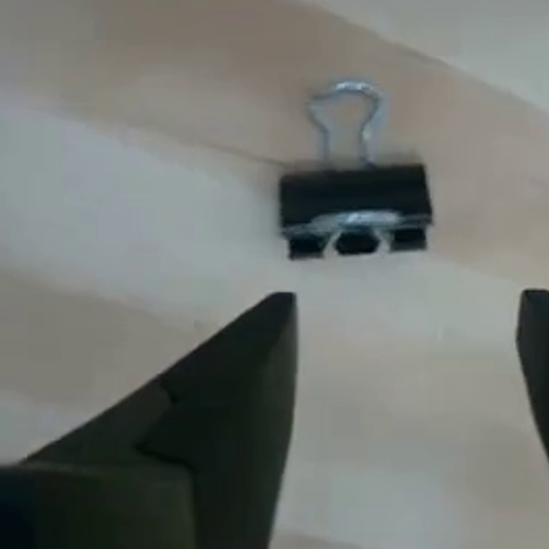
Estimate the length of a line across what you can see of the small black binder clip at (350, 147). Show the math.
Actual size ~ 3.9 cm
Edge pixels: (346, 81), (359, 254)
Size in the image = sqrt((359 - 346)**2 + (254 - 81)**2) = 173 px
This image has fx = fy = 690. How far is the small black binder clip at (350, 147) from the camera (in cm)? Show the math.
Depth = focal length * actual size / size in the image = 690 * 3.9 / 173 = 15.6 cm
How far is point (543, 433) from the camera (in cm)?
9.7
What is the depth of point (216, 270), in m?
0.163
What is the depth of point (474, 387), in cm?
18.8
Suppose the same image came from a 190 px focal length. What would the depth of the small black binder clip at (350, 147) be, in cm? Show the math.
Depth = focal length * actual size / size in the image = 190 * 3.9 / 173 = 4.3 cm
